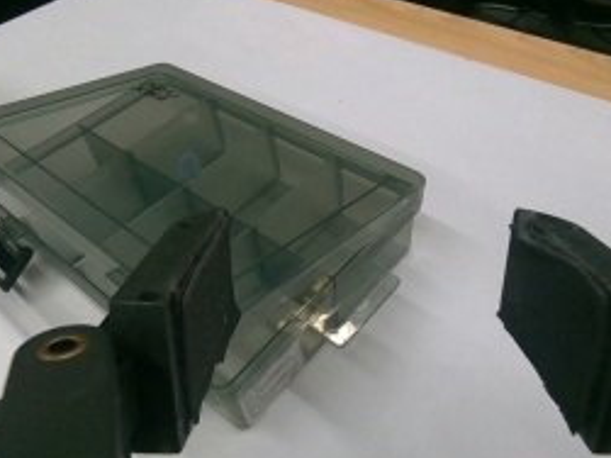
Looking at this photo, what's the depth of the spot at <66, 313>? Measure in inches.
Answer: ~10.7 inches
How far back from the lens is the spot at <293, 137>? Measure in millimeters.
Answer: ~290 millimeters
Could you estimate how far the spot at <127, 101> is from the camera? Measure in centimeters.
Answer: ~32.3 centimeters
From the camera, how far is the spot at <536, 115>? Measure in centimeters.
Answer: ~34.6 centimeters
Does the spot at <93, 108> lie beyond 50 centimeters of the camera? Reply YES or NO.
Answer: NO
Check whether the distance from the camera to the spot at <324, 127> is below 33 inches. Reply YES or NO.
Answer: YES
